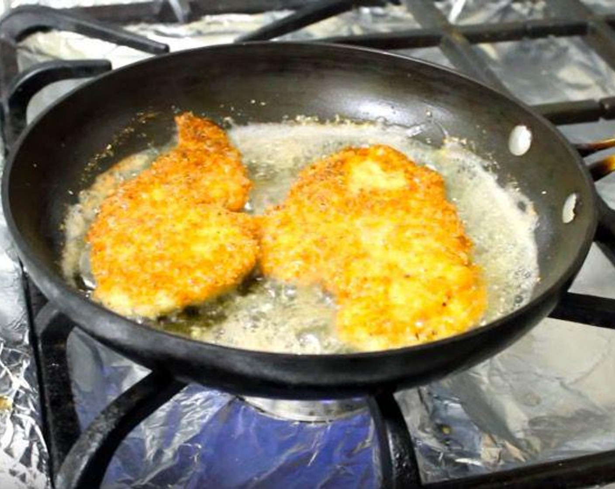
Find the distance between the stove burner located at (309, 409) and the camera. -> Around 62.0 cm.
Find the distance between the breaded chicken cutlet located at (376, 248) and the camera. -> Around 61.8 cm.
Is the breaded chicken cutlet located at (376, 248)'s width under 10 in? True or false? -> True.
